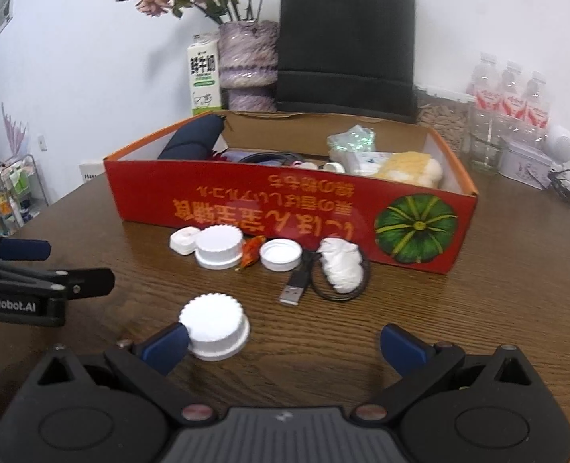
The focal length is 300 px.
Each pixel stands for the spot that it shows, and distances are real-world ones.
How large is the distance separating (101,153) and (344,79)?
0.97 m

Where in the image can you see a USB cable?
(297,285)

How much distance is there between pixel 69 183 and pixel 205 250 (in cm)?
141.9

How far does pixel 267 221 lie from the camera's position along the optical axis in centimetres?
23.3

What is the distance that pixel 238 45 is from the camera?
1.651 ft

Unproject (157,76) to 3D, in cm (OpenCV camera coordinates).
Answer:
(-37.6, -47.1, 74.0)

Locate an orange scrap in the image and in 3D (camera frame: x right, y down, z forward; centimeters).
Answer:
[251,252], at (-2.6, 1.5, 22.4)

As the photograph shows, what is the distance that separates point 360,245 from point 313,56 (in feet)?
1.42

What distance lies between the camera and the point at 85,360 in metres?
0.07

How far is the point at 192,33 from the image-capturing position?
25.11 inches

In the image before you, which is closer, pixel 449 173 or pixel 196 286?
pixel 196 286

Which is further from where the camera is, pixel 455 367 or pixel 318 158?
pixel 318 158

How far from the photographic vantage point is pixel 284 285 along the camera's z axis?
0.677 ft

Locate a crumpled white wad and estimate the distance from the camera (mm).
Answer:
[342,265], 191 mm

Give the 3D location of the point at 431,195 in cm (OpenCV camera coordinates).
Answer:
(9.7, -2.5, 17.9)

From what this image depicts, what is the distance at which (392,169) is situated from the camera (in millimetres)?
230

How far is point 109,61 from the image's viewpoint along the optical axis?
0.76 metres

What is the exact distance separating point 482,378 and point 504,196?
0.41 metres

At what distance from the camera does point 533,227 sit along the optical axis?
0.922 ft

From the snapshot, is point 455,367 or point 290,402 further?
point 290,402

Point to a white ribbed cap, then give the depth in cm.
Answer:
(215, 332), 15.2 cm

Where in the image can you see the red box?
[245, 203]

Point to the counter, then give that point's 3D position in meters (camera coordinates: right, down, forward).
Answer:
(484, 326), at (0.140, 0.064, 0.165)
